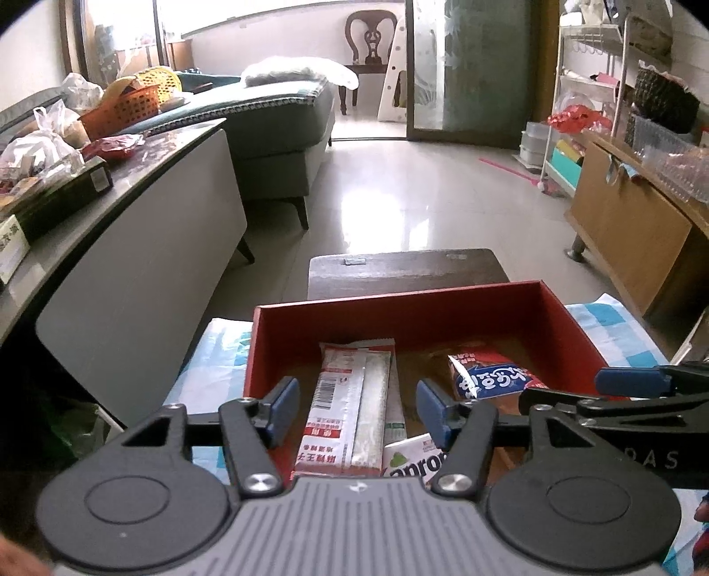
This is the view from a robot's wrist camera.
For this photo, is point 287,123 or point 375,301 closer to the camera?
Options: point 287,123 | point 375,301
Answer:
point 375,301
For point 103,361 and point 558,212, whose distance to the camera is larger?
Options: point 103,361 | point 558,212
Answer:
point 558,212
So how far away from us is point 124,320 in this picture?
Options: 533 mm | 351 mm | 809 mm
Answer:
351 mm
camera to point 168,313 distance pls
Options: 458 mm | 218 mm | 316 mm
Answer:
458 mm
Distance of point 384,321 from the lens?
Options: 2167 mm | 1113 mm | 571 mm | 293 mm
Answer:
293 mm
Please give distance of point 103,361 from point 384,321.
Options: 89 mm | 333 mm | 173 mm | 46 mm
Answer:
333 mm
